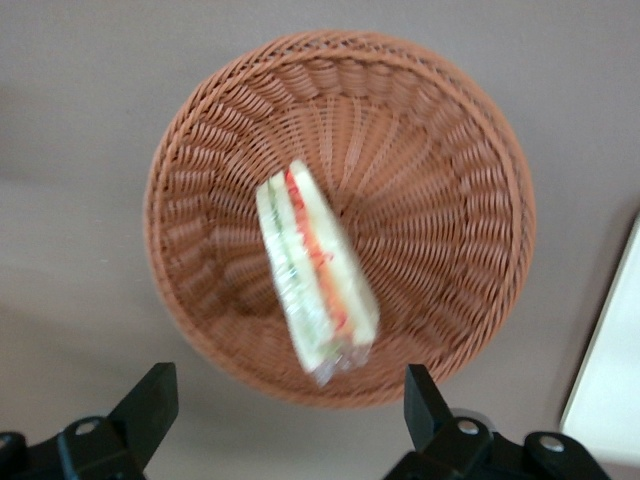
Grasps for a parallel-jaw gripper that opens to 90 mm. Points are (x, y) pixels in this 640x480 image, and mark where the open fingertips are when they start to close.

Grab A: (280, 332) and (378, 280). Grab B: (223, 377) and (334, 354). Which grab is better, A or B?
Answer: A

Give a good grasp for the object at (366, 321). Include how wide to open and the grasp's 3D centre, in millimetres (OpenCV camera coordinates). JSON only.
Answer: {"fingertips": [[266, 290], [360, 252]], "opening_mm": 70, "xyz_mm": [-7, 18, 263]}

